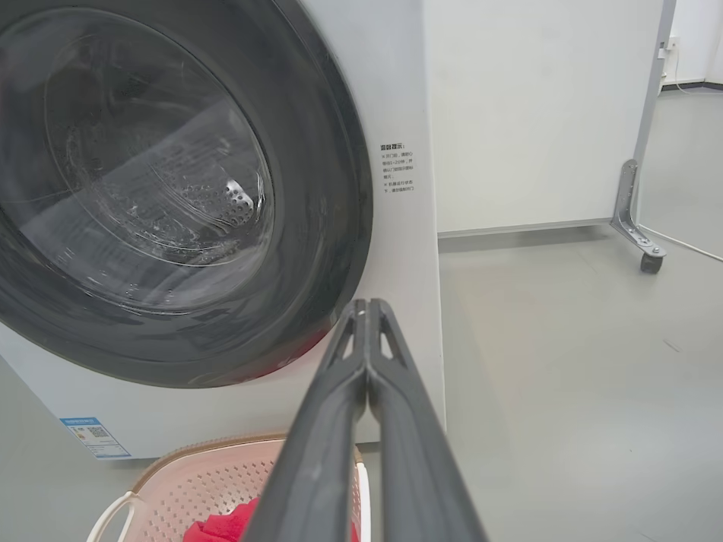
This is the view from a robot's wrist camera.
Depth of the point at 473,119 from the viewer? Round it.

94 cm

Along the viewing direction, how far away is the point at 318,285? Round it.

42 cm

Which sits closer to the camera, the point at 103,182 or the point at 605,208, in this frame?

the point at 103,182

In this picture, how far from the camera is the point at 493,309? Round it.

92 cm

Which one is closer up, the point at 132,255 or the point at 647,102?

the point at 132,255

